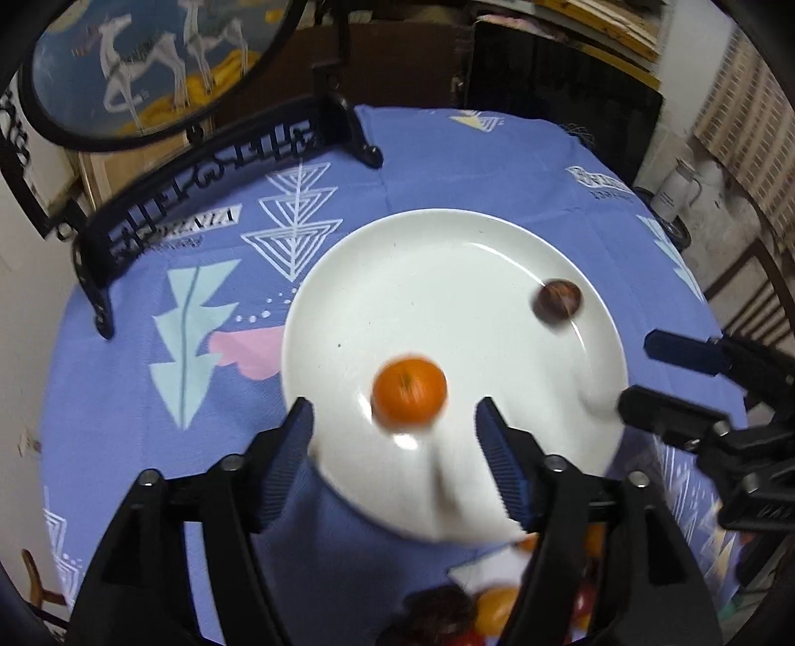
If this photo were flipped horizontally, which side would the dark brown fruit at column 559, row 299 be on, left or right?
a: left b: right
a
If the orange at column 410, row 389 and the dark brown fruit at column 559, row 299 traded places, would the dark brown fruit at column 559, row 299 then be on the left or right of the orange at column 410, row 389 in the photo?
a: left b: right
a
